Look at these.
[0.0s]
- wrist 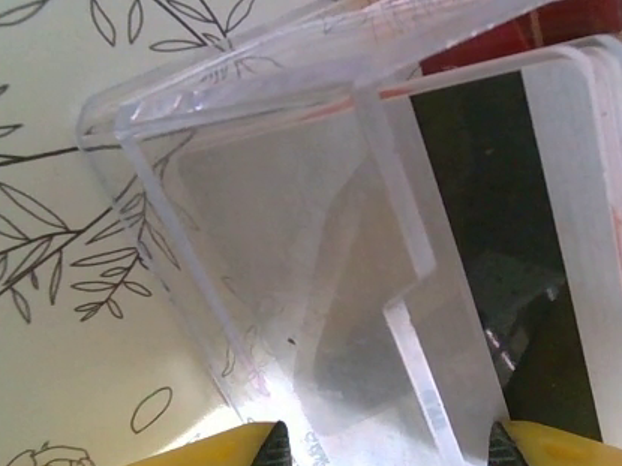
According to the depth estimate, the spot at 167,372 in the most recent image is 9.8 centimeters from the camera.
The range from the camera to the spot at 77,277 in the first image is 8.8 centimeters.
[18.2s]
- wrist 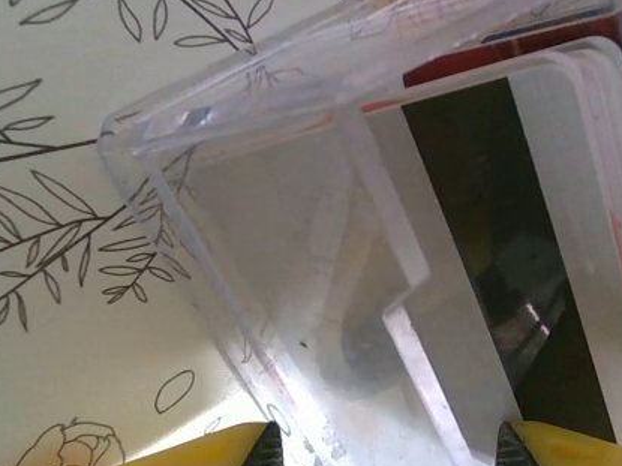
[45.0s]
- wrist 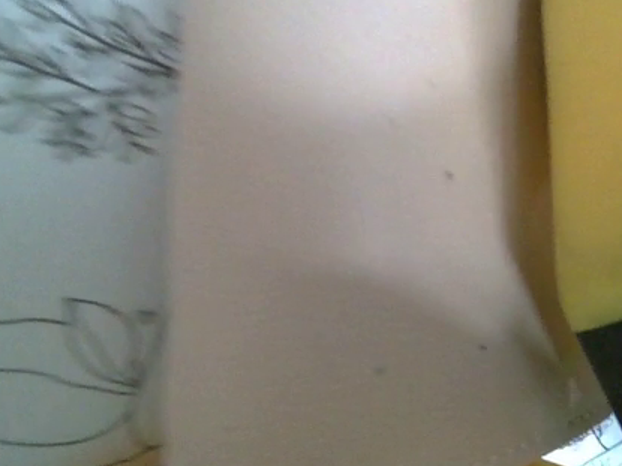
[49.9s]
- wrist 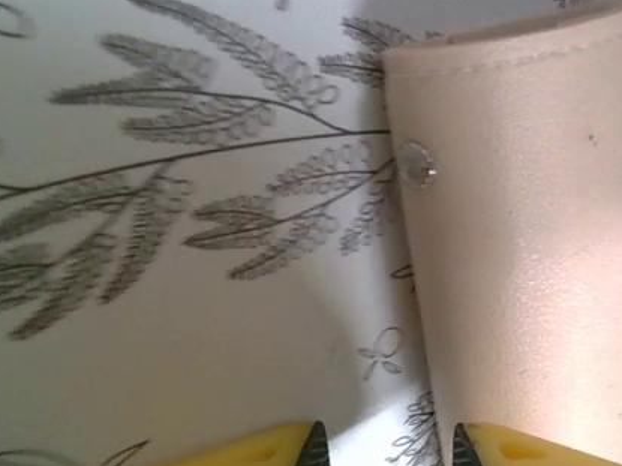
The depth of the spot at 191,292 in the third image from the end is 10.0 centimeters.
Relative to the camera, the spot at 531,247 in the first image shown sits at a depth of 7.8 centimeters.
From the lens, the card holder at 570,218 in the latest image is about 8.0 centimeters away.
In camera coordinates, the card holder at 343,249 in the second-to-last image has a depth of 6.7 centimeters.
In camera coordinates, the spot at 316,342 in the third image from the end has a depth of 10.1 centimeters.
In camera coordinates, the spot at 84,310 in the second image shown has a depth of 9.3 centimeters.
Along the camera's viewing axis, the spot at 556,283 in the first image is 7.9 centimeters out.
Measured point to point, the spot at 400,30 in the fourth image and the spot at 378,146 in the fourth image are 1.8 centimeters apart.
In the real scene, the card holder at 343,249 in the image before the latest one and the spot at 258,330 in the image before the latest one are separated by 1.3 centimeters, point to point.
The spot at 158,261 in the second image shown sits 9.6 centimeters from the camera.
